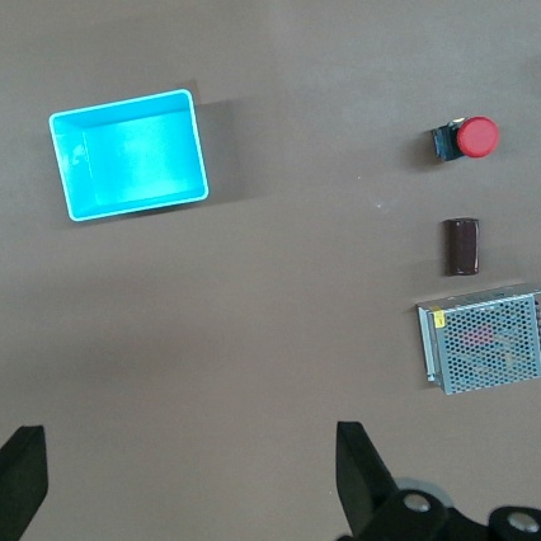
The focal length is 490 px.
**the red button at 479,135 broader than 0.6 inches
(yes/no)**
Yes

